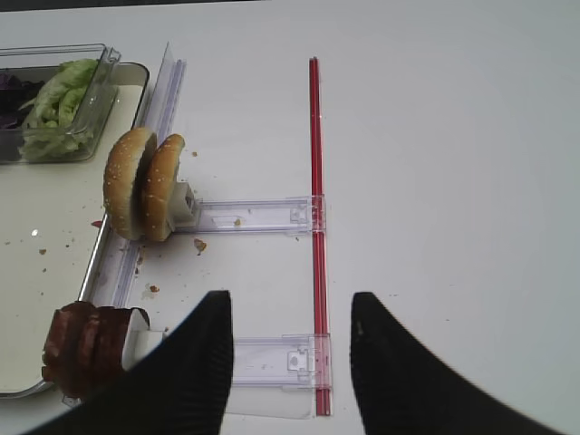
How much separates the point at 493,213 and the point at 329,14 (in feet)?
1.079

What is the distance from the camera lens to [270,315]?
0.339 m

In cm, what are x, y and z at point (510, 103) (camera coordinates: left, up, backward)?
(-21.9, 10.0, -44.7)

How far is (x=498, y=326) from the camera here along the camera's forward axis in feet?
1.054

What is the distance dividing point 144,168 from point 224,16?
1.053 feet

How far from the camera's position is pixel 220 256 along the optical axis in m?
0.370

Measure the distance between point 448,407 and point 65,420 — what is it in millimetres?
57

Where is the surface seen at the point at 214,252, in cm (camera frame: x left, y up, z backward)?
(6.6, -4.1, -37.2)

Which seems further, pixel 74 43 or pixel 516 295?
pixel 74 43

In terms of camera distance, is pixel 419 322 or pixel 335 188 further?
pixel 335 188

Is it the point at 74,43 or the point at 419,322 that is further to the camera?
the point at 74,43

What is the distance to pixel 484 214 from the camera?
0.374 meters

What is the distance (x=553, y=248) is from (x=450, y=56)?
0.809 ft

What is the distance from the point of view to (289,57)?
51.3 centimetres

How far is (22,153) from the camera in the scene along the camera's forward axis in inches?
16.60

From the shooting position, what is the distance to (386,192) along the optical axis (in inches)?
15.42

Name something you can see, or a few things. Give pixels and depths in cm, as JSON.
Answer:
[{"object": "thin red strip", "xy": [314, 198], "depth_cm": 39.2}, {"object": "white table", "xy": [452, 181], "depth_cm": 39.5}]

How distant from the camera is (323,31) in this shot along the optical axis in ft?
1.759
